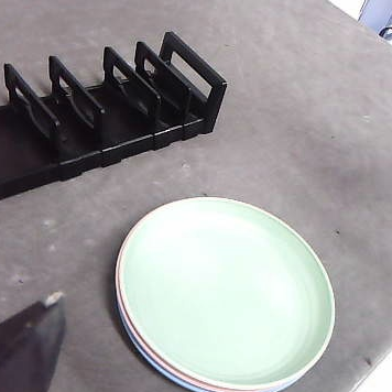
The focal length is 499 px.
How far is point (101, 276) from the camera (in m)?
0.468
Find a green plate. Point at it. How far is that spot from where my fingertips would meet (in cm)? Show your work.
Where the fingertips would meet: pixel (247, 306), depth ≈ 12.3 cm
Green plate: pixel (224, 290), depth ≈ 49.0 cm
Forward = object depth − fingertip depth = 49.0 − 12.3 = 36.7 cm
Right of the fingertips ≈ -1.9 cm
Down from the fingertips ≈ 7.3 cm
Distance = √(forward² + right² + down²) = √(36.7² + (-1.9)² + 7.3²) = 37.5 cm
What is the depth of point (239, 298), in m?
0.488
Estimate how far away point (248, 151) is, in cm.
66.1
